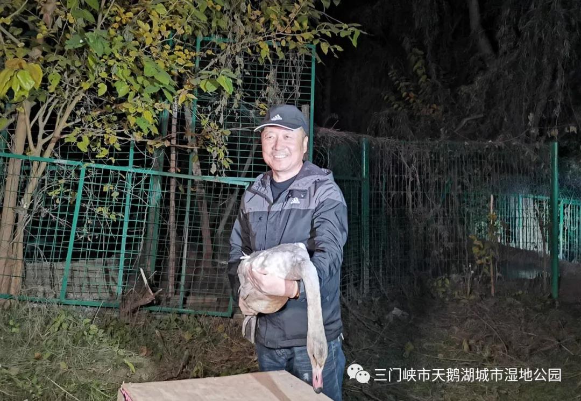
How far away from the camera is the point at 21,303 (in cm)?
471

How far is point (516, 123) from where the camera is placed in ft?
26.1

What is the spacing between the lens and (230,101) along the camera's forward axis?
18.4ft

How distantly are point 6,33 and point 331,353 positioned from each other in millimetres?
3921

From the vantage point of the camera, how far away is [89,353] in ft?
14.1

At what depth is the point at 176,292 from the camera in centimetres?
554

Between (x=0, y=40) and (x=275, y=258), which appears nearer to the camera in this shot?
(x=275, y=258)

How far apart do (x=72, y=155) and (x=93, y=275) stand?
159cm

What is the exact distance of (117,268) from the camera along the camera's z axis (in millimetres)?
5305

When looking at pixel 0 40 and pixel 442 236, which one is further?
pixel 442 236

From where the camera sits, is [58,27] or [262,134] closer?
[262,134]

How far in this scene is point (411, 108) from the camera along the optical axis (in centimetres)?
1054

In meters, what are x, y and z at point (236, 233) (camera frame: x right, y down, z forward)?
(-0.27, 0.16, 2.61)

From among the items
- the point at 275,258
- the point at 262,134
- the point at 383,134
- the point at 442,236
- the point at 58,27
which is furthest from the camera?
the point at 383,134

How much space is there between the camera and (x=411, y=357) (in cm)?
537

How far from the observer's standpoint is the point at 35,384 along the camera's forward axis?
3.80 m

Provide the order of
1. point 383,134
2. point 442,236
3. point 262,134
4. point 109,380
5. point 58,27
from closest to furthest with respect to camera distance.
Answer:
point 262,134 → point 109,380 → point 58,27 → point 442,236 → point 383,134

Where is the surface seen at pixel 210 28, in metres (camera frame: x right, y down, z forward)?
(-0.83, -1.78, 5.46)

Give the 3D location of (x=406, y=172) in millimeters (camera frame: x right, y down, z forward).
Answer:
(1576, -380, 7188)

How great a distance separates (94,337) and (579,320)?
5500 millimetres

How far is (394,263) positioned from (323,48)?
10.6 ft

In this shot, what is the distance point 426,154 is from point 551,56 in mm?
2206

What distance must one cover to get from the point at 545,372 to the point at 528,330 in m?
1.08
